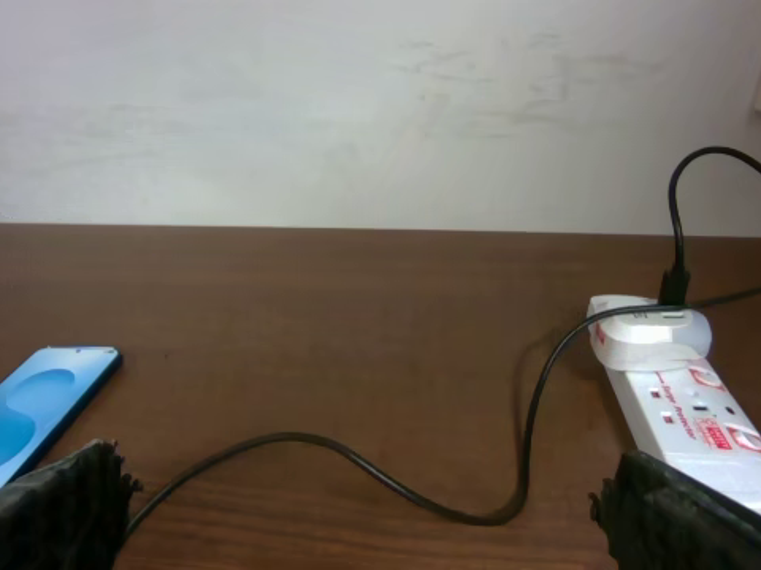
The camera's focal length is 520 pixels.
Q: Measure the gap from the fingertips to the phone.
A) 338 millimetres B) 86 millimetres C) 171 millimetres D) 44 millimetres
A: A
